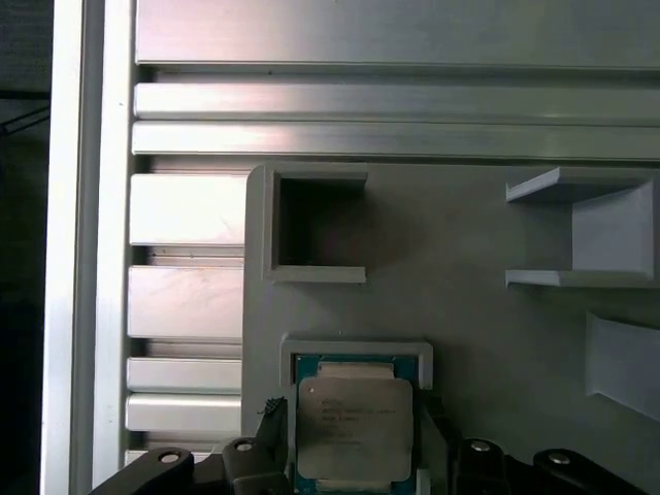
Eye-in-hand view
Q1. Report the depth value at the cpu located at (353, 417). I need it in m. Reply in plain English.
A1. From the lens, the cpu located at (353, 417) is about 0.151 meters away.

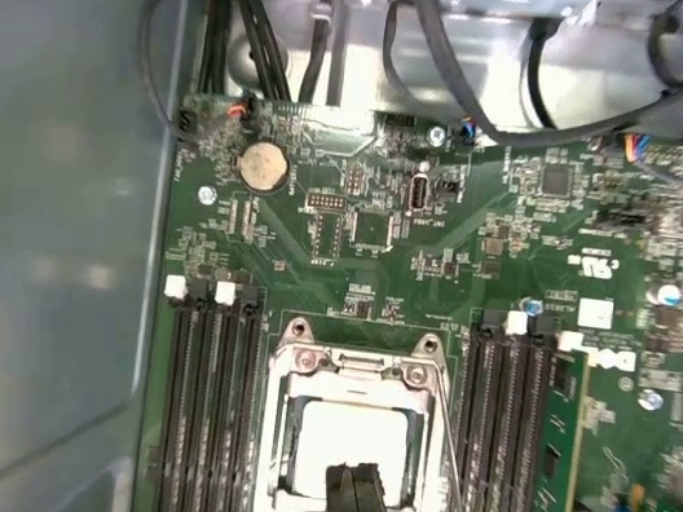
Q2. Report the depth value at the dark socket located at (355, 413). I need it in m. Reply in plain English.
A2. From the lens, the dark socket located at (355, 413) is about 0.207 meters away.

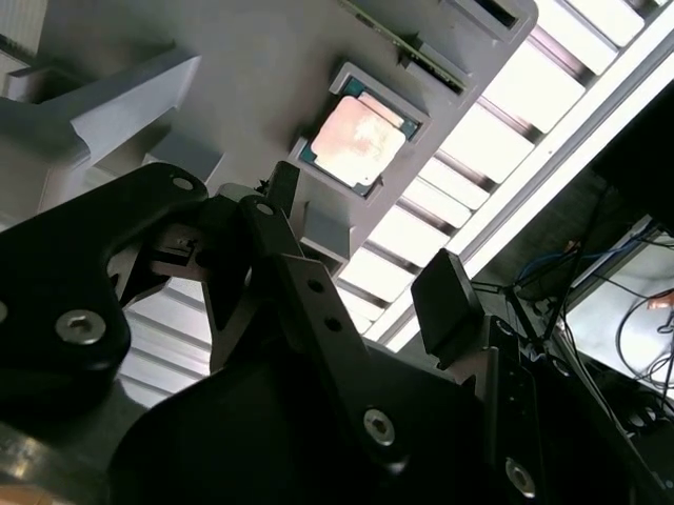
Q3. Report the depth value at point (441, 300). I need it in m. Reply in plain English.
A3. From the lens, point (441, 300) is about 0.139 meters away.

